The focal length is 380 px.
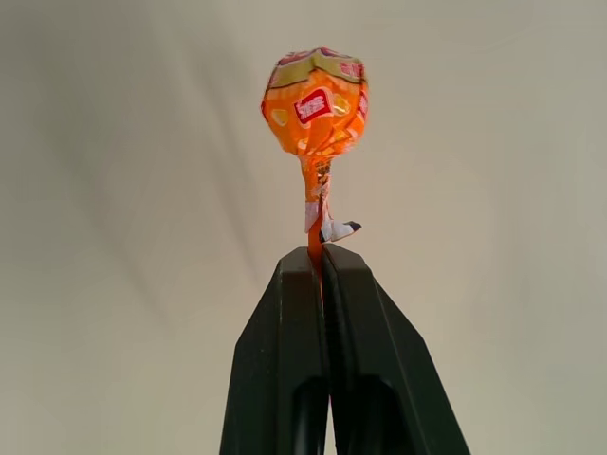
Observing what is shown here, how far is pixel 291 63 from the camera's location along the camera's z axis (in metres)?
0.093

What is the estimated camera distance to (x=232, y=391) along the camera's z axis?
2.42 inches

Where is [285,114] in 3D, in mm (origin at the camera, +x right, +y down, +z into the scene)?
(-3, -28, 92)

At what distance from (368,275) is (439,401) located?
2.8 centimetres

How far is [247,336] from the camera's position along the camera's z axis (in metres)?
0.069

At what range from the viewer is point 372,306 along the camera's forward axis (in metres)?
0.070

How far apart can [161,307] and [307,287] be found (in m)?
0.100

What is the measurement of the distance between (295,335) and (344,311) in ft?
0.036

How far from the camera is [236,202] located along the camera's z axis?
0.153 metres

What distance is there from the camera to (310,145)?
0.300ft

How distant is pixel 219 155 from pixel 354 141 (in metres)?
0.076

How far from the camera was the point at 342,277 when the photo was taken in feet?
0.257

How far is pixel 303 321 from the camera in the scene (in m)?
0.066

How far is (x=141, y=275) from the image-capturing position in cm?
15.7

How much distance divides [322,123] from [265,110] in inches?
0.62

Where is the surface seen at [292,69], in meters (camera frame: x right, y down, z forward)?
(-0.001, -0.039, 0.092)

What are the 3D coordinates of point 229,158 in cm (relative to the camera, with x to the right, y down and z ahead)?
(-2.8, -2.8, 15.3)
